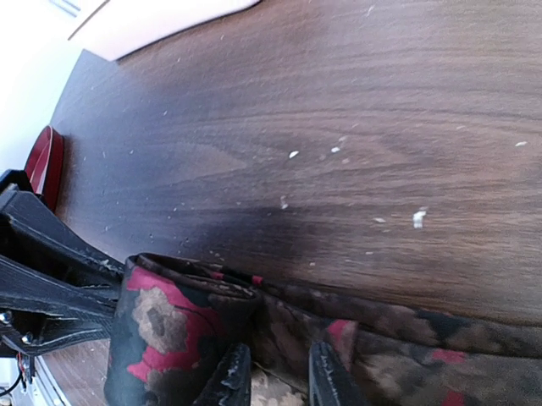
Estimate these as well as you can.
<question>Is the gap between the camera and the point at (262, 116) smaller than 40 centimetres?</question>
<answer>yes</answer>
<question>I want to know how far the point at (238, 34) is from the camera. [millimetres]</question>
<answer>Looks like 193 millimetres.</answer>
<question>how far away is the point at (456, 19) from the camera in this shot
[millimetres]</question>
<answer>The point at (456, 19) sits about 110 millimetres away.</answer>
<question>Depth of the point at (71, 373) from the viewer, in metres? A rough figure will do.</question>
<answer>Somewhere near 0.22 metres.</answer>
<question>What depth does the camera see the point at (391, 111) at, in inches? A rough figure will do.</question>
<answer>Looks like 5 inches.</answer>
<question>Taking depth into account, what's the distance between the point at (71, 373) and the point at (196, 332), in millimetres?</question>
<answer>approx 280 millimetres</answer>
